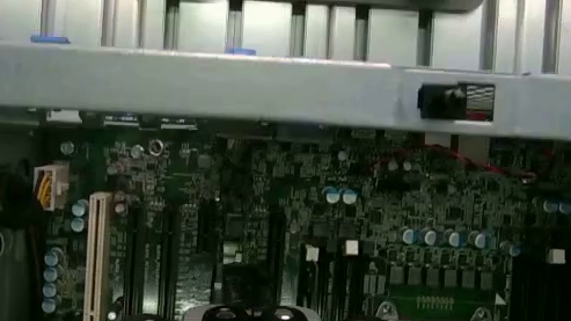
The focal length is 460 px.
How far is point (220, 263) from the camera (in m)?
0.27
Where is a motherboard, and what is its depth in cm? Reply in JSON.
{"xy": [402, 228], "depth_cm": 26.2}
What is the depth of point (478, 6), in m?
0.28
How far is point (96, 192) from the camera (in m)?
0.26
